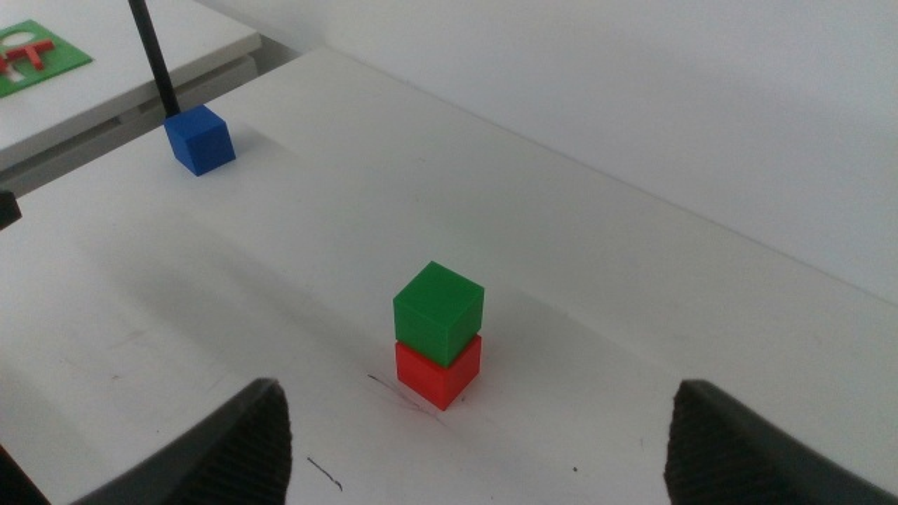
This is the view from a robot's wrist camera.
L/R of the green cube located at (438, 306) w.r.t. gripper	left
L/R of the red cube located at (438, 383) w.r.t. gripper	left
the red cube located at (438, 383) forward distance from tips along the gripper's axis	32.6 centimetres
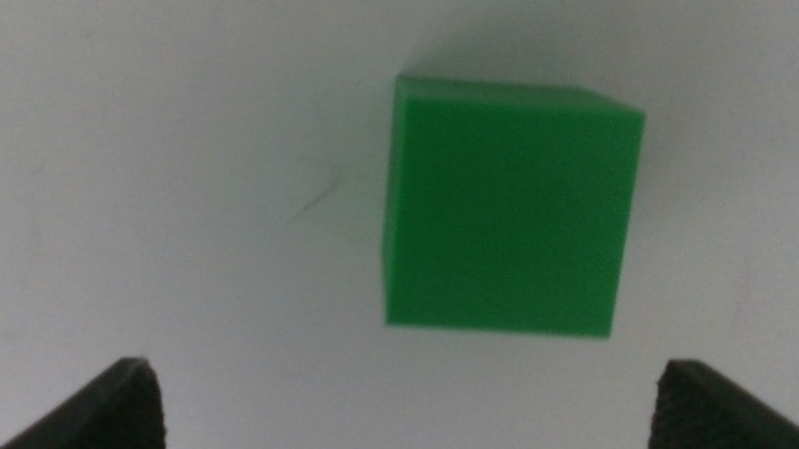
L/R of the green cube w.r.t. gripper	right
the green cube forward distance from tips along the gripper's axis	4.9 centimetres
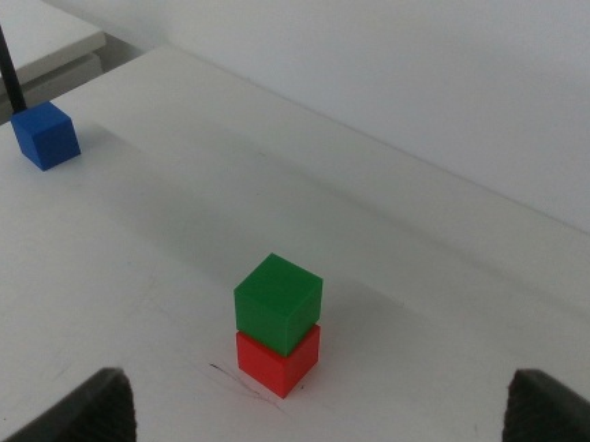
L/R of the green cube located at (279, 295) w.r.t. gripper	left
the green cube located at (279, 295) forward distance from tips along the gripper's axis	31.3 centimetres
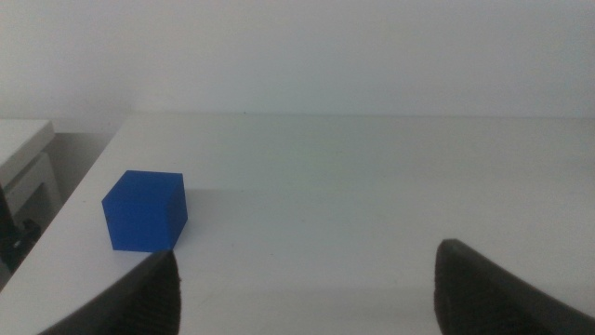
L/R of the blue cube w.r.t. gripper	left
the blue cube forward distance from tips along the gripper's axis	20.8 centimetres
